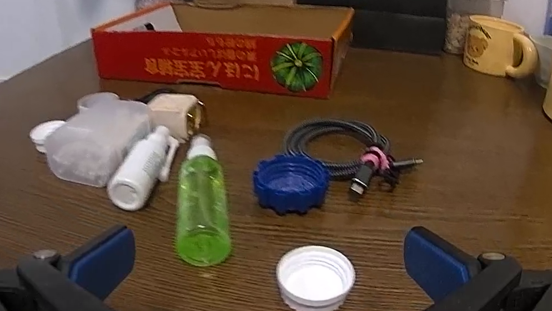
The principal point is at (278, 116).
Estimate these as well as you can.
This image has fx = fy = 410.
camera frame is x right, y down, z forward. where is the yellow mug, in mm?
[351, -122, 564]
